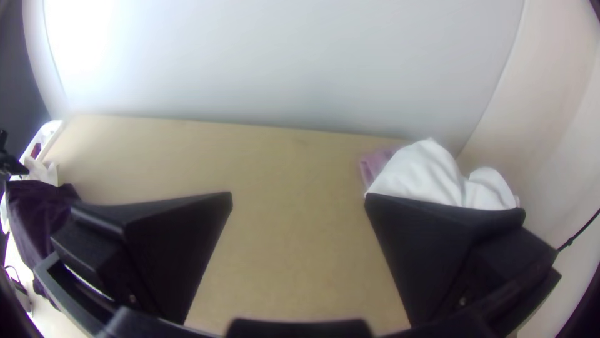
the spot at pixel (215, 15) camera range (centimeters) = 41.0
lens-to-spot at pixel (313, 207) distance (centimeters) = 34.5
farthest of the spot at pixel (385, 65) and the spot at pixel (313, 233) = spot at pixel (385, 65)
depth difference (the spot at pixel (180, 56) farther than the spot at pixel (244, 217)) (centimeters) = 15.7
